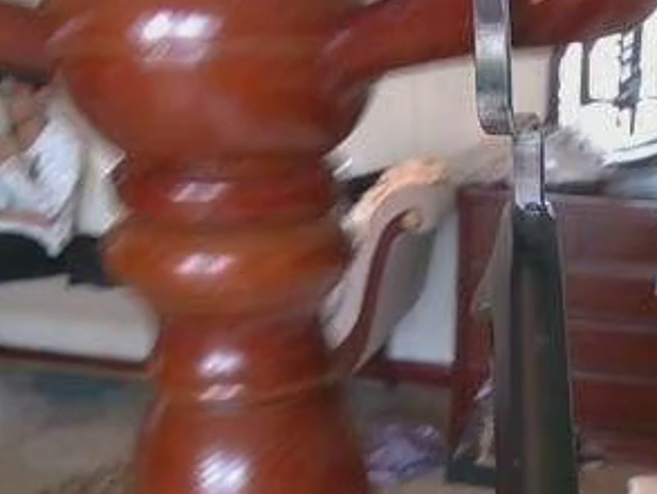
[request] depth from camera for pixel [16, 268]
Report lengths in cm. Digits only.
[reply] 360.8
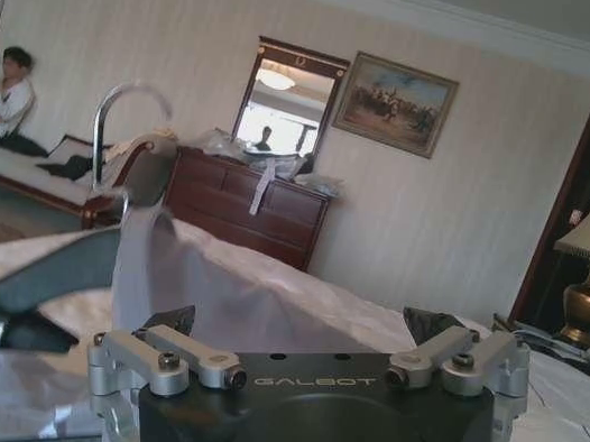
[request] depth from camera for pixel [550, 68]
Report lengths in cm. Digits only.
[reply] 332.8
